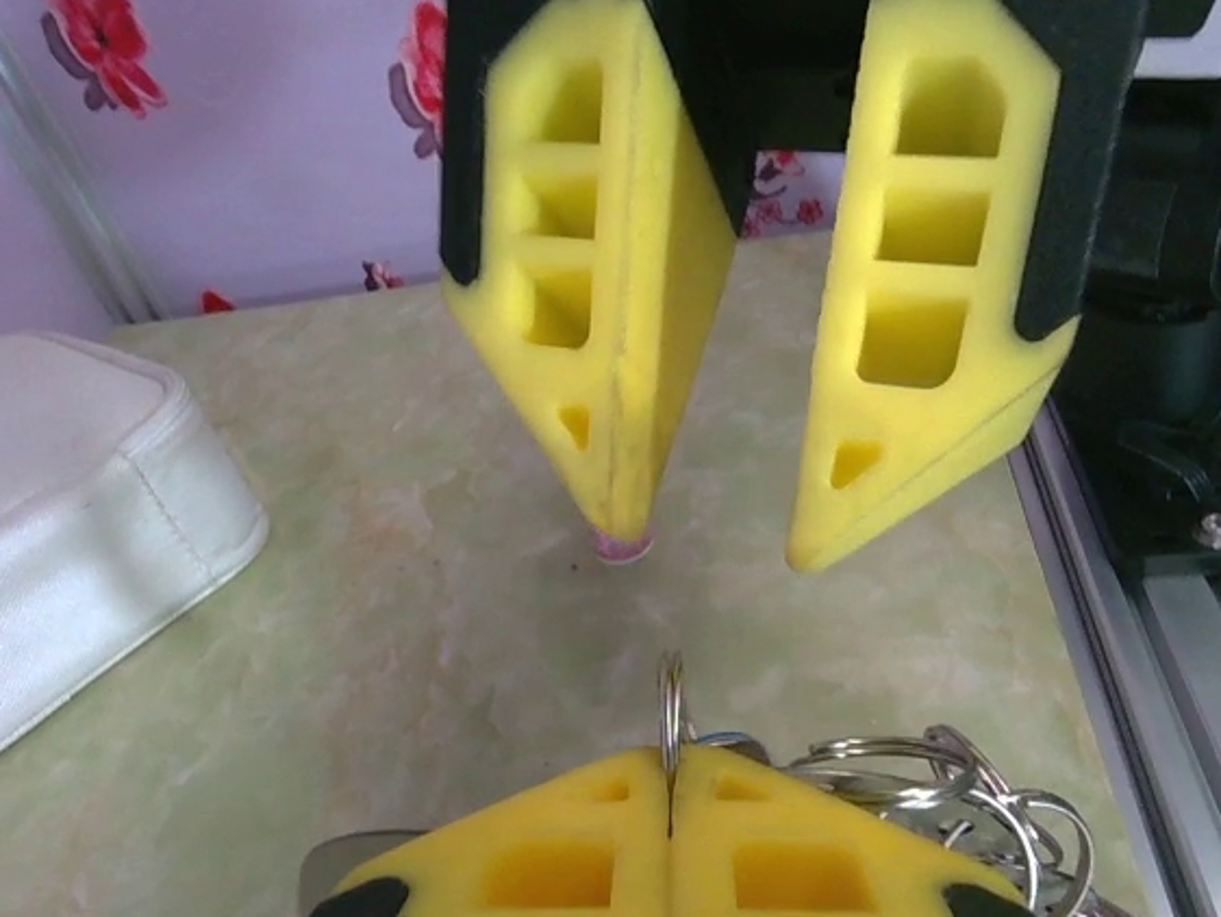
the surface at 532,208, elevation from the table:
23 centimeters
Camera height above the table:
26 centimeters
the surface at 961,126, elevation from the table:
23 centimeters
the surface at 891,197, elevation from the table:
23 centimeters
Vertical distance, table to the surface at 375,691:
0 centimeters
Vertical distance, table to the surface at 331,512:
0 centimeters
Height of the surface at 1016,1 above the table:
24 centimeters
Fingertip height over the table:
18 centimeters
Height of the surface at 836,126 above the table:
21 centimeters
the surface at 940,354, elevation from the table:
21 centimeters
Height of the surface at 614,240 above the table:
22 centimeters
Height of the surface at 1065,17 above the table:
24 centimeters
